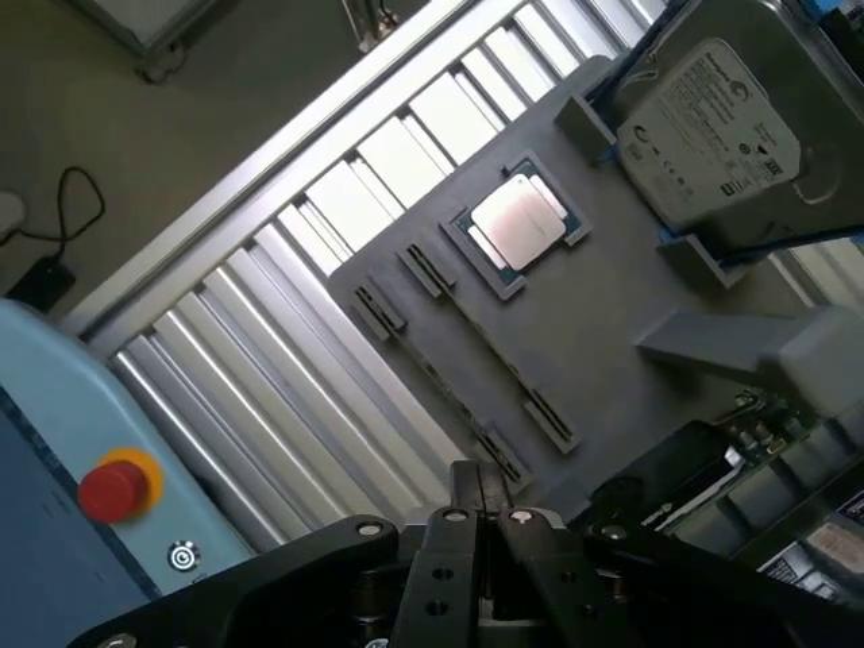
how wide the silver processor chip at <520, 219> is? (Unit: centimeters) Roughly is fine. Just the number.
4
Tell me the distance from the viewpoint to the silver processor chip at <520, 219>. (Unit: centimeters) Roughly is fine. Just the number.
29
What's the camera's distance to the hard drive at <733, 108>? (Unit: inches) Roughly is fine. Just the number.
8
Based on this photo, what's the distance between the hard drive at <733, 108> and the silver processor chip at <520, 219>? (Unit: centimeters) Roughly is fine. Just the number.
12
